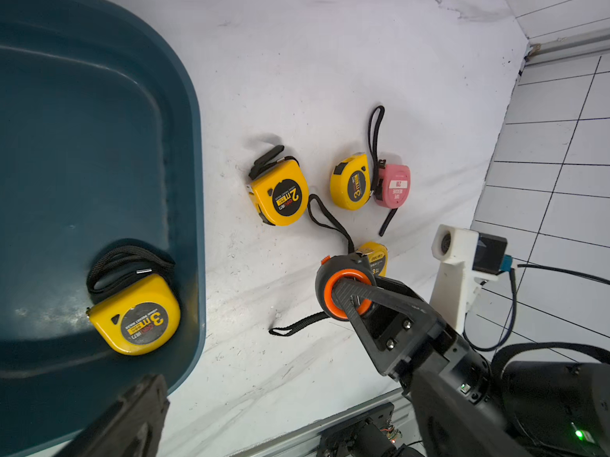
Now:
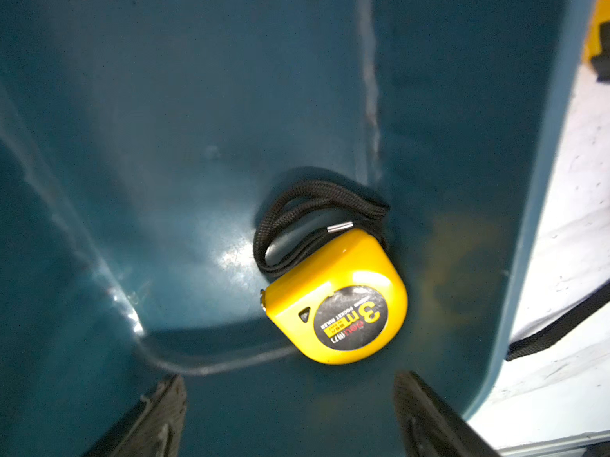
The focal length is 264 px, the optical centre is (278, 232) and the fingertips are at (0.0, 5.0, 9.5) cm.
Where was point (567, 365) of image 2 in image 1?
[293, 368]
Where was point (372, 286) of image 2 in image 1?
[159, 303]
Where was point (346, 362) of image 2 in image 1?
[140, 353]
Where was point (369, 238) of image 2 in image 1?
[160, 278]
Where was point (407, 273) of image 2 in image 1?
[181, 299]
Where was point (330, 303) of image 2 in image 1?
[132, 312]
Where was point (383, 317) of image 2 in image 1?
[165, 322]
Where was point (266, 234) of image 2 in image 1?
[97, 272]
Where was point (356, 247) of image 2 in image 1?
[151, 282]
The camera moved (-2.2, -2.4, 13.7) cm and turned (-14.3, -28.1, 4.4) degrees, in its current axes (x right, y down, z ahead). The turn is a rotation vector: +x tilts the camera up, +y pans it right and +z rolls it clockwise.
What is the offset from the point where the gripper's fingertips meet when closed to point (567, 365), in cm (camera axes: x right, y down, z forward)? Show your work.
Match in image 1: (293, 368)
Lens distortion: small
With the camera's turn undone = (293, 368) rotated by (14.3, 28.1, -4.4) degrees = (440, 300)
Shift in x = 440 - 567 = -127 px
Pixels from centre = 440 - 278 = 162 px
Depth = (focal length * move right - pixels from centre * move ahead) / shift = (264 * (-2.2) - 162 * 13.7) / (-127) = (-580.8 - 2219.4) / (-127) = -2800.2 / (-127) = 22.0 cm
Right of the camera ~ 24.1 cm
Down from the camera ~ 10.4 cm
From the fingertips = (right, down, depth) - fingertips = (24.1, 10.4, 22.0) - (0.0, 5.0, 9.5) = (24.1, 5.4, 12.5) cm
If I closed now, would that point be between the fingertips? no
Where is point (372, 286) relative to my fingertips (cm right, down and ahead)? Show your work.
Match in image 1: (159, 303)
Lens distortion: small
With the camera's turn undone = (159, 303) rotated by (14.3, 28.1, -4.4) degrees = (300, 235)
Shift in x = 300 - 372 = -72 px
Pixels from centre = 300 - 278 = 22 px
Depth = (focal length * move right - pixels from centre * move ahead) / shift = (264 * (-2.2) - 22 * 13.7) / (-72) = (-580.8 - 301.4) / (-72) = -882.2 / (-72) = 12.3 cm
Right of the camera ~ 4.3 cm
Down from the camera ~ 2.3 cm
From the fingertips = (right, down, depth) - fingertips = (4.3, 2.3, 12.3) - (0.0, 5.0, 9.5) = (4.3, -2.7, 2.8) cm
If I closed now, would that point be between the fingertips? no
